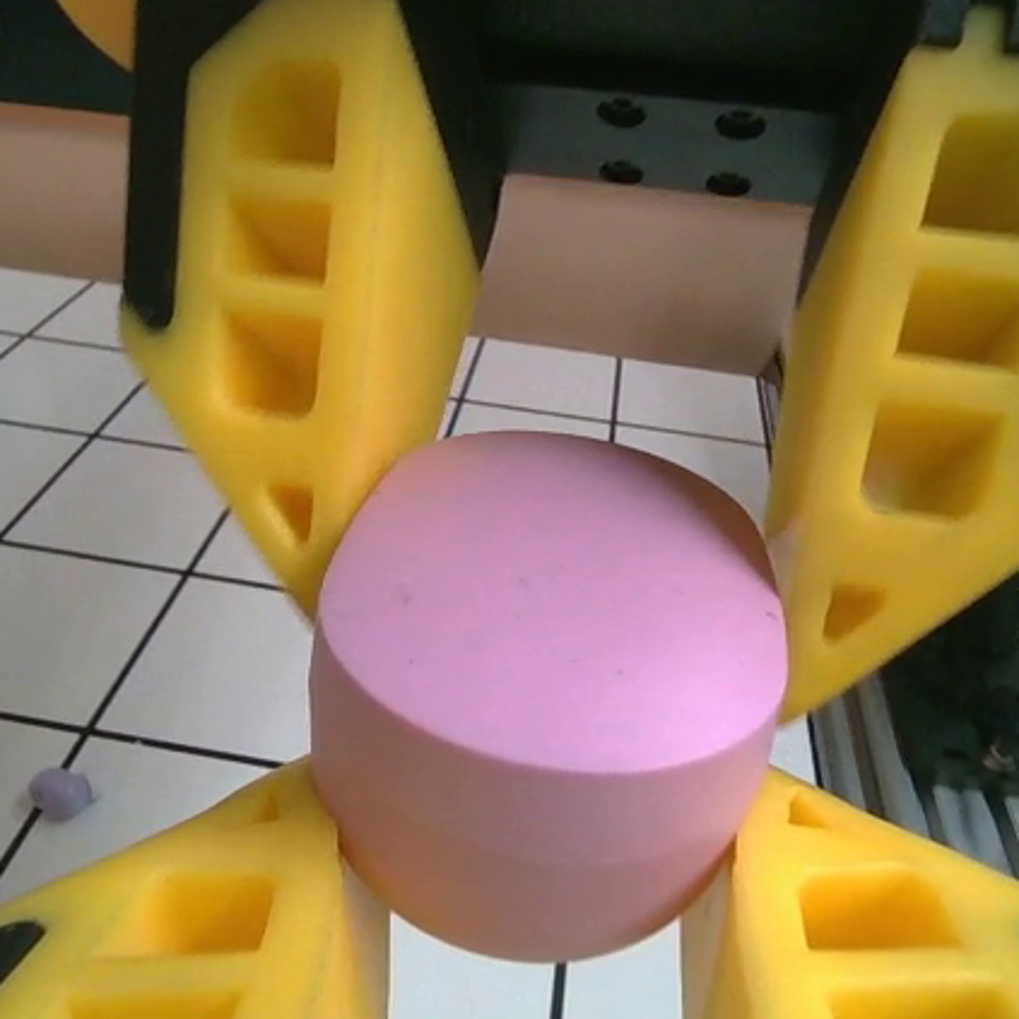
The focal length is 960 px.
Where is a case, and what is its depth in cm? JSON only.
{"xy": [552, 644], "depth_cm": 7.3}
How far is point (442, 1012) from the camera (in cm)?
30.7
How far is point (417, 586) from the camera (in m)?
0.078
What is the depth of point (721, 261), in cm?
71.2
